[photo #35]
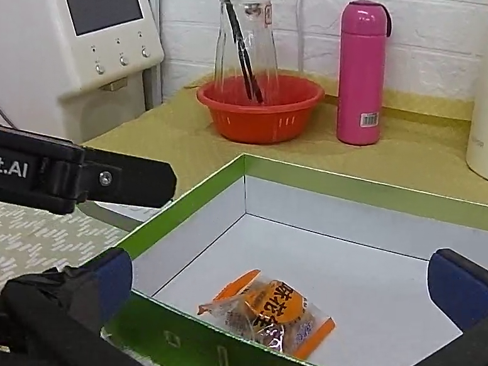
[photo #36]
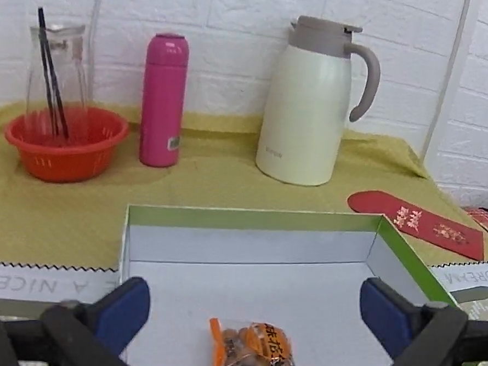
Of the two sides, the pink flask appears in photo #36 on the left.
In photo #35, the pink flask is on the right.
